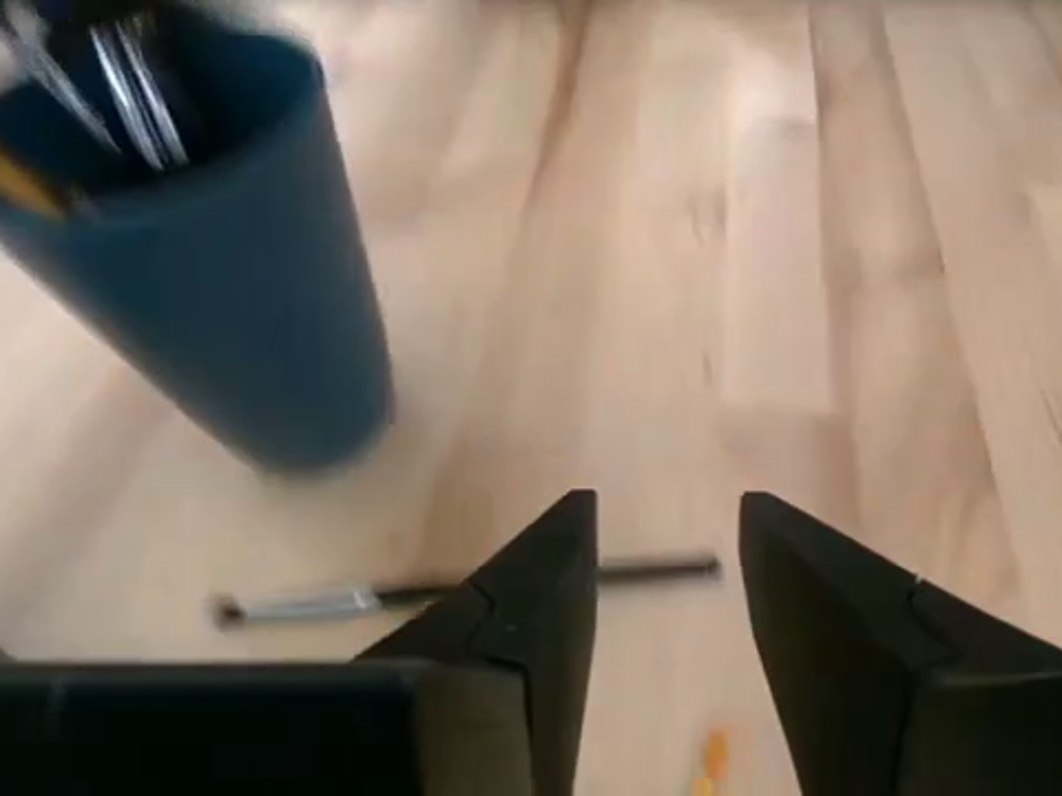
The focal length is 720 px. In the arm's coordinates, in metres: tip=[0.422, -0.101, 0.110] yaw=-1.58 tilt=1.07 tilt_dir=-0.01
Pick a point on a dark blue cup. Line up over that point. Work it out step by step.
Dark blue cup: at (206, 264)
Where the gripper would land: (647, 751)
Gap right in the picture: about -0.103 m
Gap up in the picture: about 0.075 m
Picture right, in the arm's axes = (cos(yaw), sin(yaw)) = (cos(-1.58), sin(-1.58)) = (-0.009, -1.000)
Picture up, in the arm's axes = (-sin(yaw), cos(yaw)) = (1.000, -0.009)
Move = gap right * picture right + gap up * picture up = -0.103 * (-0.009, -1.000) + 0.075 * (1.000, -0.009) = (0.076, 0.102) m
New position = tip + move = (0.422, -0.101) + (0.076, 0.102) = (0.498, 0.001) m
Distance to move = sqrt(0.076^2 + 0.102^2) = 0.127 m
Lined up before the move (within 0.02 m)? 0.127 >= 0.02, so no
